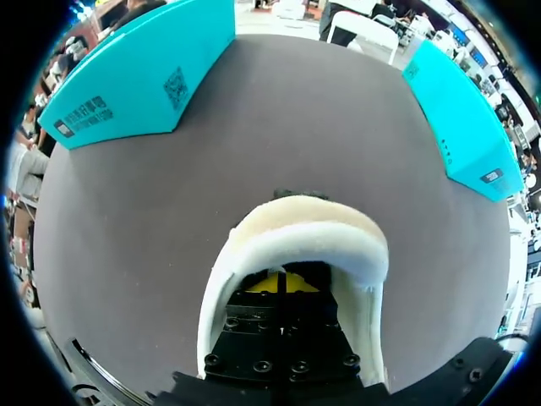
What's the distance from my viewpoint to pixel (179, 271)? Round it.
About 14 cm.
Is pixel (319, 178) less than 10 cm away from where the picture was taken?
No.
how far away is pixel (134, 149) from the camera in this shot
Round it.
About 16 cm.
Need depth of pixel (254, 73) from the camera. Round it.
About 21 cm.
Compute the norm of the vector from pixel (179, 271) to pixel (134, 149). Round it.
About 17 cm.
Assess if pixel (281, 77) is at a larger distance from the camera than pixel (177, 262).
Yes.
